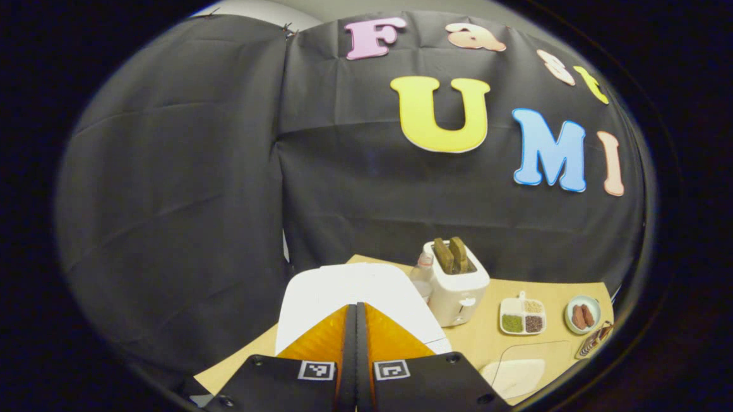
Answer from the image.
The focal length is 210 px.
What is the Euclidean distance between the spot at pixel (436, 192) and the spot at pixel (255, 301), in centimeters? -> 94.0 cm
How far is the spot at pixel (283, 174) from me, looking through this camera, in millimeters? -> 902 mm
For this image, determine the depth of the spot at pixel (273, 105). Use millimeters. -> 794 mm
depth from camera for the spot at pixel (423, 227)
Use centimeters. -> 75.0 cm
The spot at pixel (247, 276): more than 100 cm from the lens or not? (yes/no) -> no
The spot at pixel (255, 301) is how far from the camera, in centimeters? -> 72.6 cm
